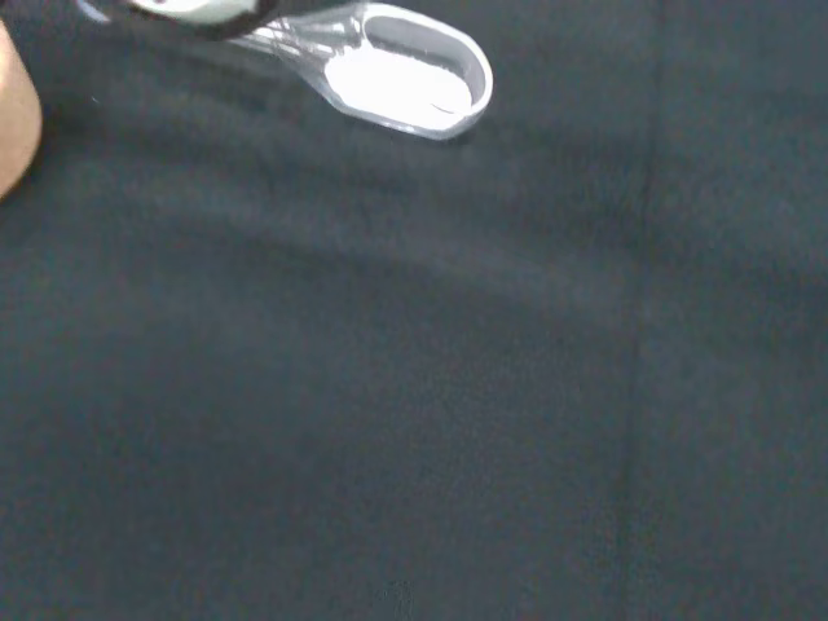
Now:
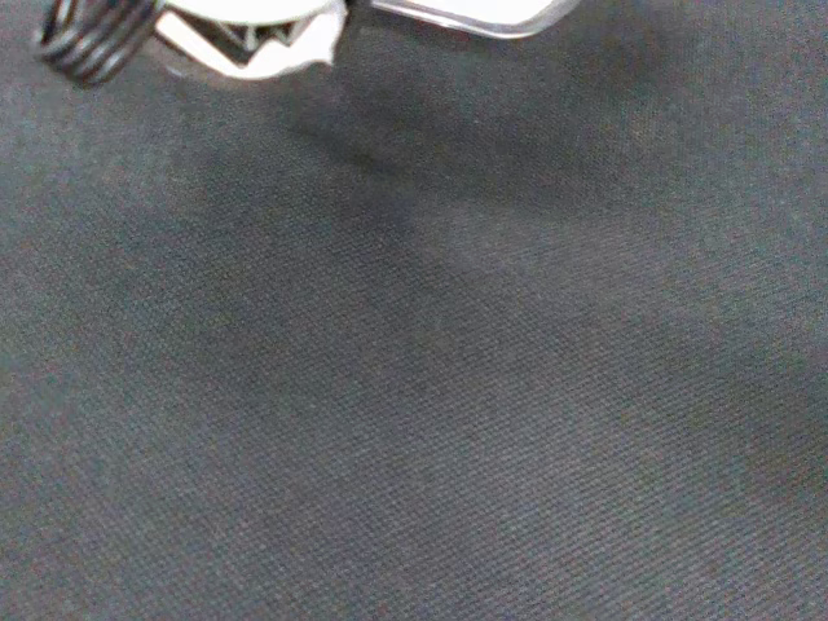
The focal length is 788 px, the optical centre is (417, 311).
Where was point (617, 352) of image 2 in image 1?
[480, 308]
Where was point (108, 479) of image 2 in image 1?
[238, 363]
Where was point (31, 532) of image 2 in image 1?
[206, 385]
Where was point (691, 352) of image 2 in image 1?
[517, 308]
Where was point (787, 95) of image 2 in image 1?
[592, 164]
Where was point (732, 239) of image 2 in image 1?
[548, 249]
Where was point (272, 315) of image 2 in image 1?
[309, 288]
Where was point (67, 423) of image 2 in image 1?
[218, 338]
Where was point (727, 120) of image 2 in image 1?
[555, 181]
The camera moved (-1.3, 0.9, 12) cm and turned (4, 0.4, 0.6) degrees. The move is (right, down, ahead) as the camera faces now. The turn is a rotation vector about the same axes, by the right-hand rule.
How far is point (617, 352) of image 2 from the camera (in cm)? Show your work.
Same point in image 1: (480, 308)
Lens distortion: small
With the camera's turn undone = (480, 308) rotated by (-4, -0.4, -0.6) degrees = (475, 362)
Parallax in x = 475 - 617 = -142 px
Pixels from centre = 475 - 417 = 58 px
Depth = (focal length * move right - pixels from centre * move ahead) / parallax = (788 * (-1.3) - 58 * 12) / (-142) = (-1024.4 - 696) / (-142) = -1720.4 / (-142) = 12.1 cm
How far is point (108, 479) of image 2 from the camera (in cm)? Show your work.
Same point in image 1: (238, 363)
Lens distortion: small
With the camera's turn undone = (238, 363) rotated by (-4, -0.4, -0.6) degrees = (232, 421)
Parallax in x = 232 - 108 = 124 px
Pixels from centre = 232 - 417 = -185 px
Depth = (focal length * move right - pixels from centre * move ahead) / parallax = (788 * (-1.3) - (-185) * 12) / 124 = (-1024.4 - (-2220)) / 124 = 1195.6 / 124 = 9.6 cm
